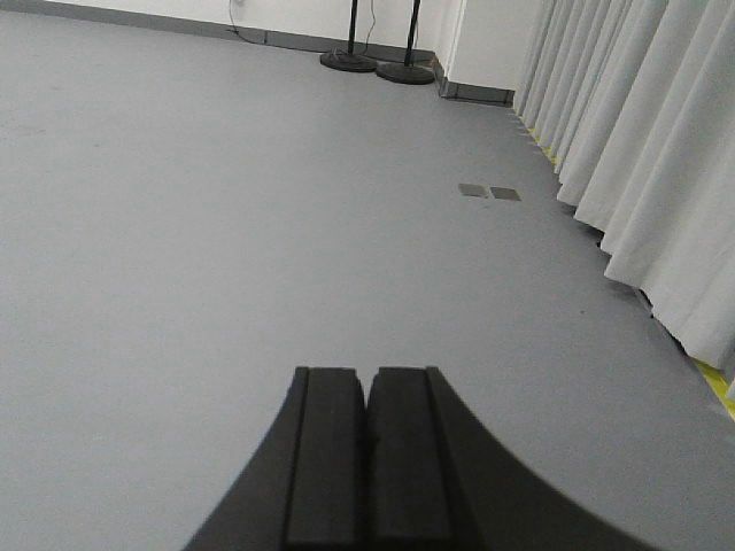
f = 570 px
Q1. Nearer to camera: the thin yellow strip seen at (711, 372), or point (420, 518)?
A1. I'd say point (420, 518).

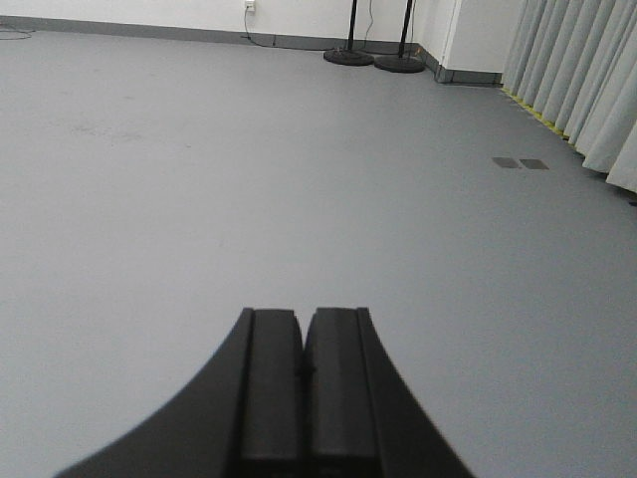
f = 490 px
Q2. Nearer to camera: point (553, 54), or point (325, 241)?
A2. I'd say point (325, 241).

